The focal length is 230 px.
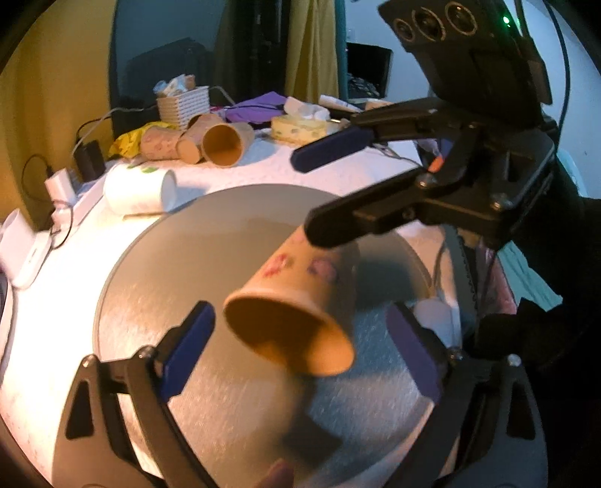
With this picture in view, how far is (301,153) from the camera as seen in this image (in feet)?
0.462

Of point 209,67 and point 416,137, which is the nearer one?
point 416,137

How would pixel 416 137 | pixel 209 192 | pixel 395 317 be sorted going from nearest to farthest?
1. pixel 395 317
2. pixel 416 137
3. pixel 209 192

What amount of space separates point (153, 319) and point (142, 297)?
0.026 meters

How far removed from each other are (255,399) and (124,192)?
246 millimetres

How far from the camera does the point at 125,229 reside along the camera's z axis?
8.68 inches

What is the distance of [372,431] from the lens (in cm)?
10.0

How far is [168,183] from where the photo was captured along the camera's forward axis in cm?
23.2

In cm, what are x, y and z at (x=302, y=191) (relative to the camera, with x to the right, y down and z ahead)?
(0.3, -6.5, 28.0)

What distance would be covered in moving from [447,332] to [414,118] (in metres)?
0.150

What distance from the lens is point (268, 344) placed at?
0.129 m

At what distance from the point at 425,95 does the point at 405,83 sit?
0.725 feet

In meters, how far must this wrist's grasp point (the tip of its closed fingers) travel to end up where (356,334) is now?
0.055

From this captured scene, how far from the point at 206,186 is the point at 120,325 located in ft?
0.689

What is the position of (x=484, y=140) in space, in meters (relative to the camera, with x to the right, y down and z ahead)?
(0.089, -0.050, 0.076)

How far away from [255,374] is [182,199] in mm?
232

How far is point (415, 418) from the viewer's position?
0.337 feet

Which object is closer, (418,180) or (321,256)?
(418,180)

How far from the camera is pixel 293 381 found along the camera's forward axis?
125mm

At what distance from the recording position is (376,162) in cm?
36.9

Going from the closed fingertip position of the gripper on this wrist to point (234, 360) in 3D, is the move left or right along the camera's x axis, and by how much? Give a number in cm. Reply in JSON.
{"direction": "left", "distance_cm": 4.2}

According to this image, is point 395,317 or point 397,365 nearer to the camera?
point 395,317

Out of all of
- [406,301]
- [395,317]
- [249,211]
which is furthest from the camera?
[249,211]

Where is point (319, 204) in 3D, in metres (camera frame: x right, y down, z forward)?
(0.023, -0.046, 0.262)

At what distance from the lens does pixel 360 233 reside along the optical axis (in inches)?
3.21

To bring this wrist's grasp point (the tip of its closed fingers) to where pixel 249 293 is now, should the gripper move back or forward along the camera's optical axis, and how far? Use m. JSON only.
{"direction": "back", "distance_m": 0.036}

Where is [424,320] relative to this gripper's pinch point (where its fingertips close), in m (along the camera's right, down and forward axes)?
(0.092, 0.021, 0.015)
